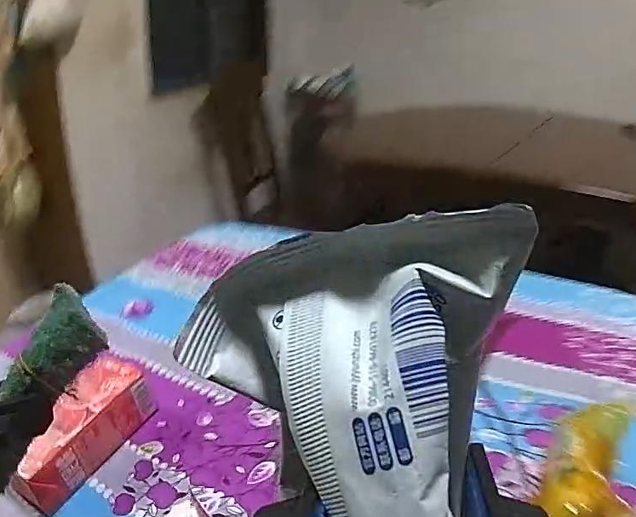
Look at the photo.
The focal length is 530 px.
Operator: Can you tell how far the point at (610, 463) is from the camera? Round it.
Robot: ~0.3m
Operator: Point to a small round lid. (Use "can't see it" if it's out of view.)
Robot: can't see it
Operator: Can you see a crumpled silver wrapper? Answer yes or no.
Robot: yes
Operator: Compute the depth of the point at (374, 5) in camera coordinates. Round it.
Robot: ~2.2m
